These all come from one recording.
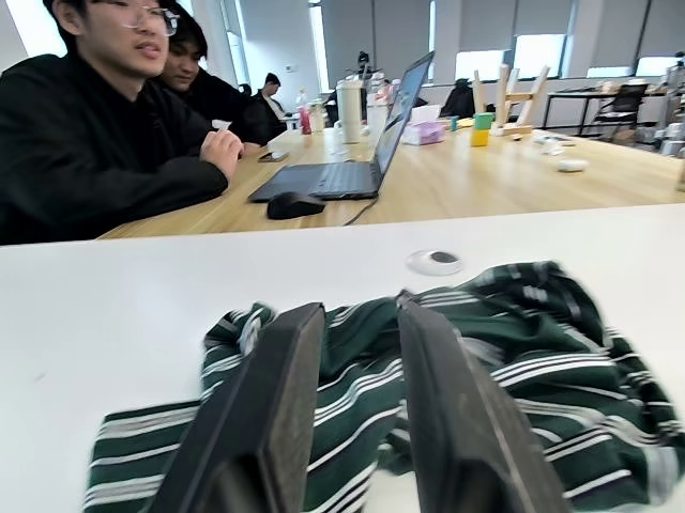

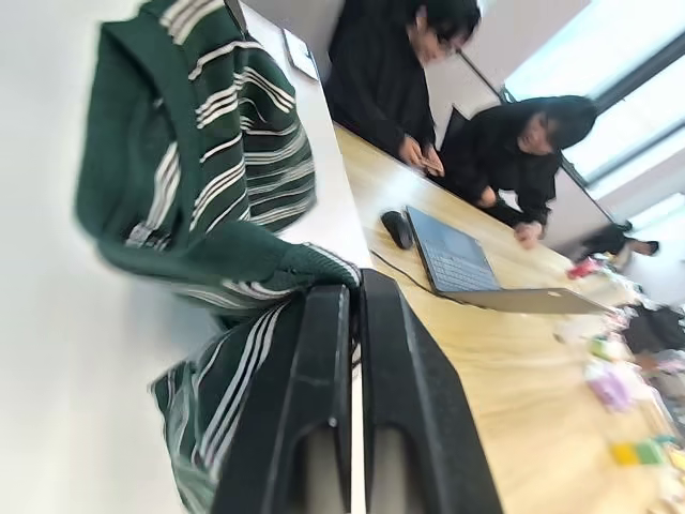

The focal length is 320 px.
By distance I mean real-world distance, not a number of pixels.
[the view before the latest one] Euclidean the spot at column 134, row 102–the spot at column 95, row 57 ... 98 millimetres
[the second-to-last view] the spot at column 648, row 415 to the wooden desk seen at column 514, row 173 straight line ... 558 millimetres
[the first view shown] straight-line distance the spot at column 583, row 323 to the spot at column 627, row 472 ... 82 millimetres
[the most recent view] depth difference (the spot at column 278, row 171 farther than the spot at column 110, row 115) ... 97 millimetres
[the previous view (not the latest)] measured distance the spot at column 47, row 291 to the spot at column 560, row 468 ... 440 millimetres
